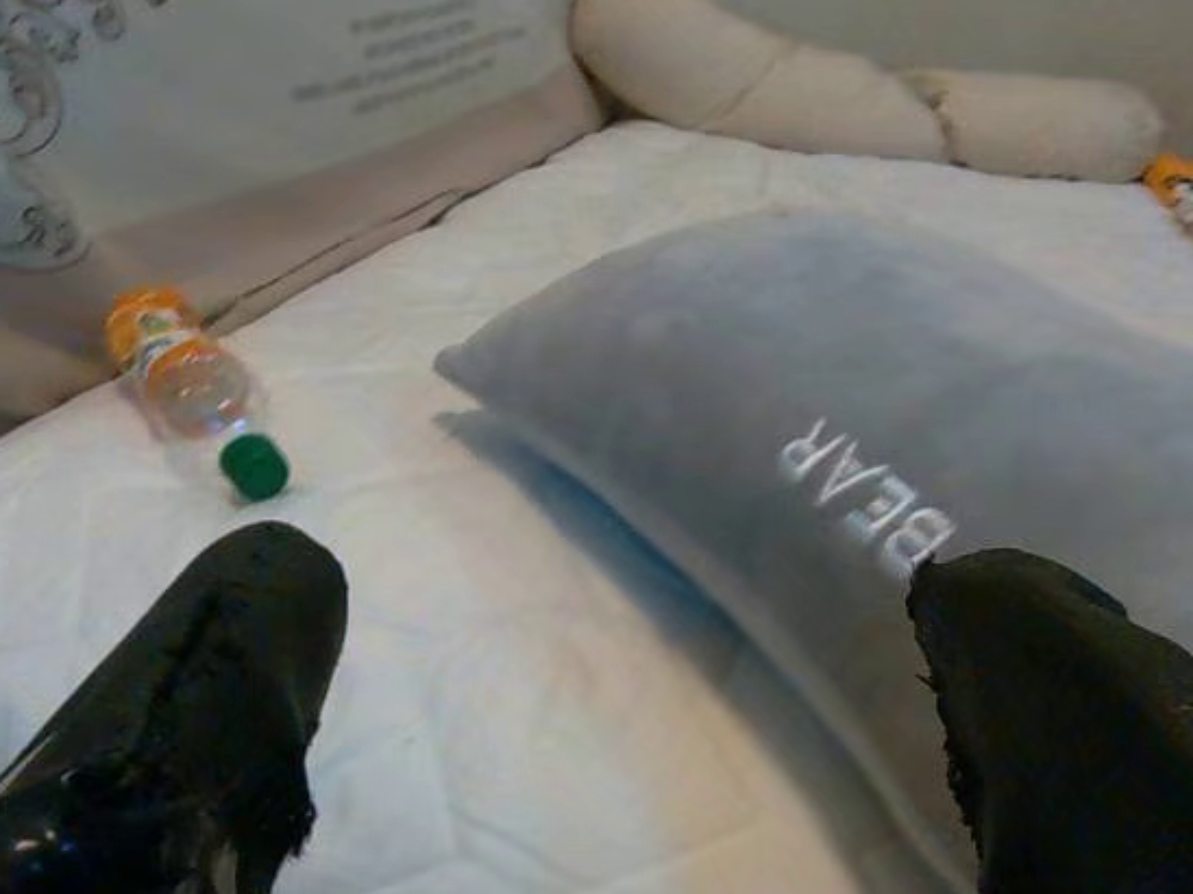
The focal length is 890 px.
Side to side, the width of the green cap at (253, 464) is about 0.03 m.
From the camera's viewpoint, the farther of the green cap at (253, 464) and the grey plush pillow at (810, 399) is the green cap.
